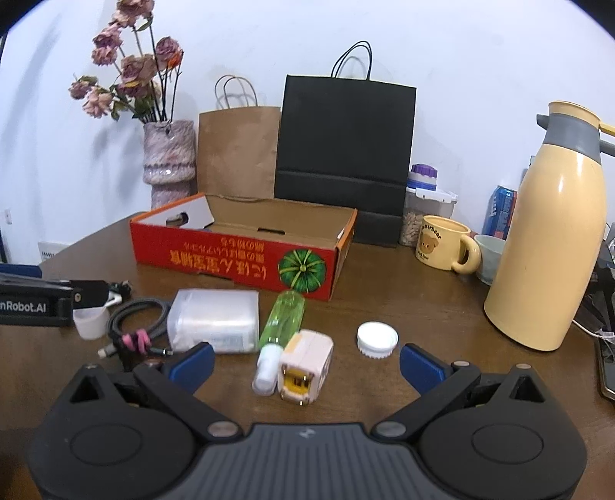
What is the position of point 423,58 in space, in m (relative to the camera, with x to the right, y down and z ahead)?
(0.264, -0.503, 0.474)

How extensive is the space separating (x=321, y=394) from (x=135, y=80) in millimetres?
635

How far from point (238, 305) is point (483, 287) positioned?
1.337ft

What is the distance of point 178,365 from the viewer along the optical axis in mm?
96

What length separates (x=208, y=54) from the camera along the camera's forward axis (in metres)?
0.529

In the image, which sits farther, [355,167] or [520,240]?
[355,167]

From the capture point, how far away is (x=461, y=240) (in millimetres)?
452

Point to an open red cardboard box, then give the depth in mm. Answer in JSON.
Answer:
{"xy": [235, 257], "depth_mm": 362}

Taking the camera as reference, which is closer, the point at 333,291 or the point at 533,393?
the point at 533,393

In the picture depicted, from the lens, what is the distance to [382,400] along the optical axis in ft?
0.733

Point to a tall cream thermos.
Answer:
[553,238]

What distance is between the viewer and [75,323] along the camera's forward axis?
0.765 ft

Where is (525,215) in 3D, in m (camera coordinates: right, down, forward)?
(0.267, -0.077, 0.272)

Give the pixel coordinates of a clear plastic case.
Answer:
[216, 325]

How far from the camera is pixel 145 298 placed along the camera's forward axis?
1.011ft

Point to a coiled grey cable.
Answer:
(135, 323)

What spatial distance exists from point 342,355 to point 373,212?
352 millimetres

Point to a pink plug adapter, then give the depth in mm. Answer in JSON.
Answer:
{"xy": [306, 363], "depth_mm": 205}

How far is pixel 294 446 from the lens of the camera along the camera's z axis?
51mm

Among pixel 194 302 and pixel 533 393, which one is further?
pixel 194 302

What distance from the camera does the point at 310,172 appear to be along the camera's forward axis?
53.5 centimetres

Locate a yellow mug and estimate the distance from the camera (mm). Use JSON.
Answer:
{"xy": [446, 242], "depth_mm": 462}

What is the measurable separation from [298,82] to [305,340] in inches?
19.33
